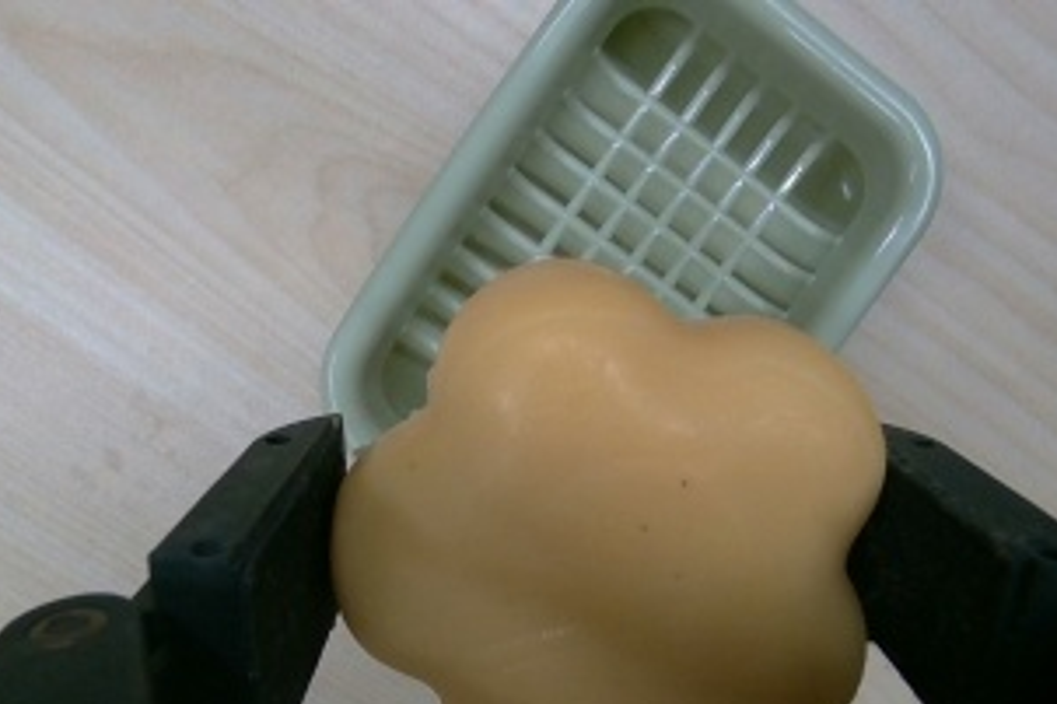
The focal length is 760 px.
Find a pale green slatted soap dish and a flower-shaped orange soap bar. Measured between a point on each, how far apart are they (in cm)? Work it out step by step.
Pale green slatted soap dish: at (694, 148), depth: about 16.8 cm
Flower-shaped orange soap bar: at (600, 516), depth: about 7.7 cm
Difference in the image plane: about 7.6 cm
Depth difference = 16.8 - 7.7 = 9.1 cm
Distance = sqrt(difference in the image plane^2 + depth difference^2) = sqrt(7.6^2 + 9.1^2) = 11.9 cm
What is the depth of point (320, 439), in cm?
9.0
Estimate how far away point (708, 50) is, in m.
0.160
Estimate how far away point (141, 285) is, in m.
0.182
